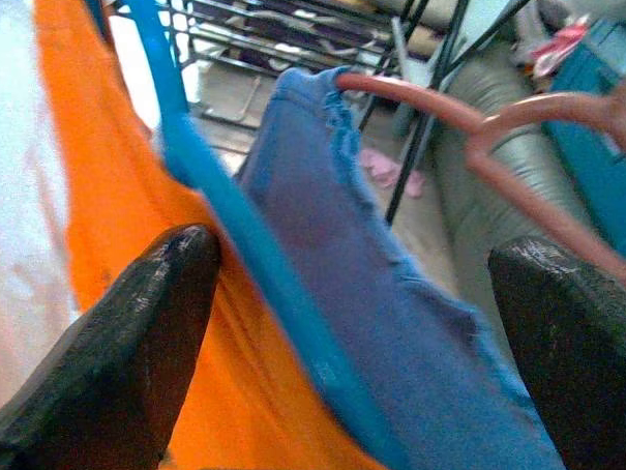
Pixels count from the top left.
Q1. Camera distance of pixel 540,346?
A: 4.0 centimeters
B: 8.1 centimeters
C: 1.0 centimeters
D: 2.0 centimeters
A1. B: 8.1 centimeters

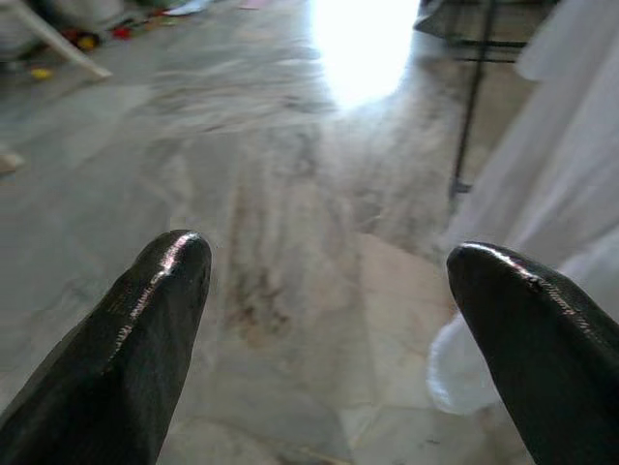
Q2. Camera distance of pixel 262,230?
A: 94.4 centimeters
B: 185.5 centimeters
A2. A: 94.4 centimeters

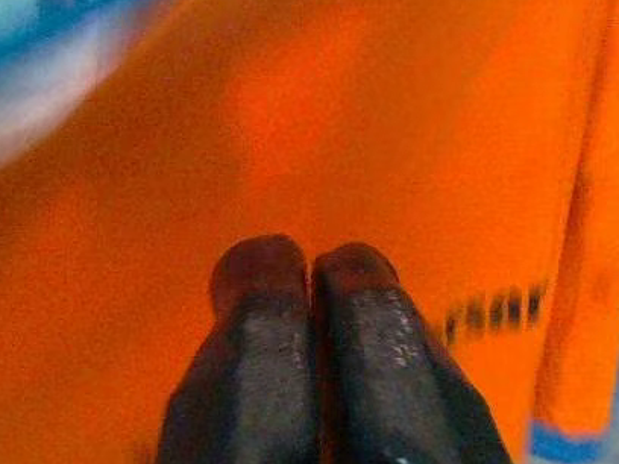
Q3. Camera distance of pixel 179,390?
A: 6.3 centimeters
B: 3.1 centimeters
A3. A: 6.3 centimeters

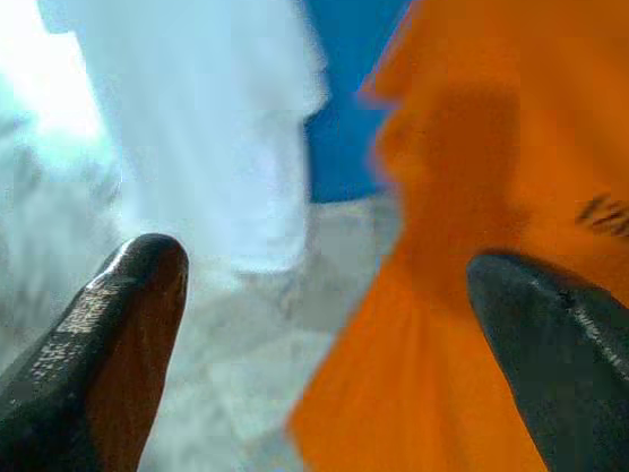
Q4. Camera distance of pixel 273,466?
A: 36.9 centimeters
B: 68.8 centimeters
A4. B: 68.8 centimeters

